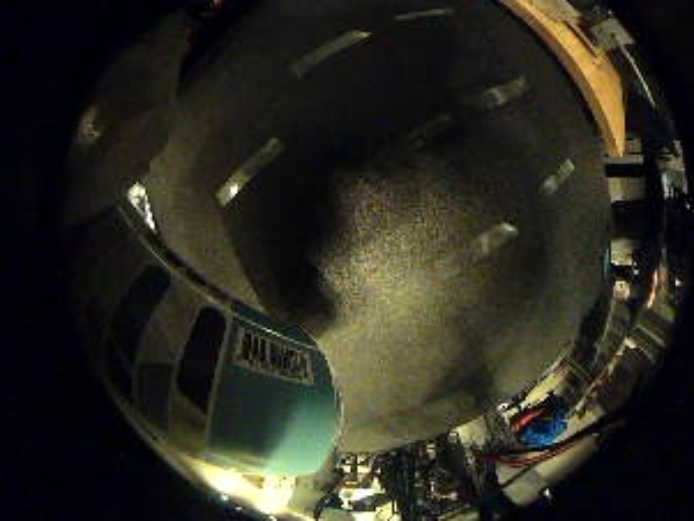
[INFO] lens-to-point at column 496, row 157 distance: 5.6 centimeters
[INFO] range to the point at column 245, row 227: 9.2 centimeters
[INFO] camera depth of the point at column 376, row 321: 9.5 centimeters
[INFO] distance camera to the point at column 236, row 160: 8.1 centimeters
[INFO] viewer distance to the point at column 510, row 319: 8.2 centimeters
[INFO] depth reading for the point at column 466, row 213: 6.9 centimeters
